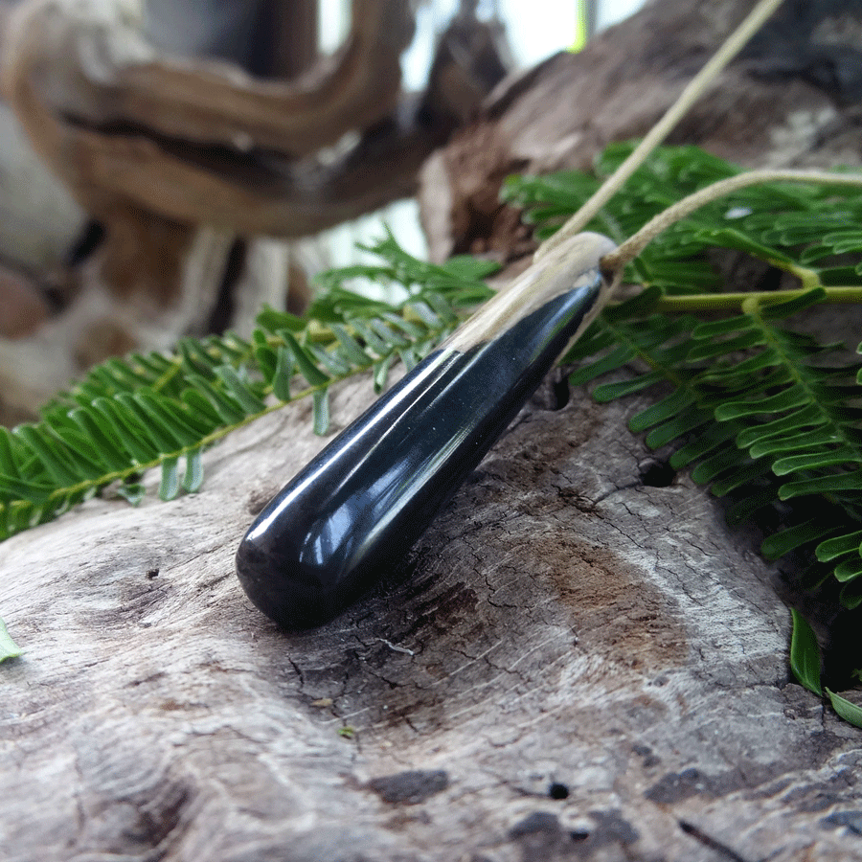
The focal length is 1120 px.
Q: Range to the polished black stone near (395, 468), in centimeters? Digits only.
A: 10.8
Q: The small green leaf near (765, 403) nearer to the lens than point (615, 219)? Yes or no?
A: yes
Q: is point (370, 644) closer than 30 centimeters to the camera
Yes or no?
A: yes
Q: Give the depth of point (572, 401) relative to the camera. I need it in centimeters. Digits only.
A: 13.6
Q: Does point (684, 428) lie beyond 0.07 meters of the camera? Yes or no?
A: yes
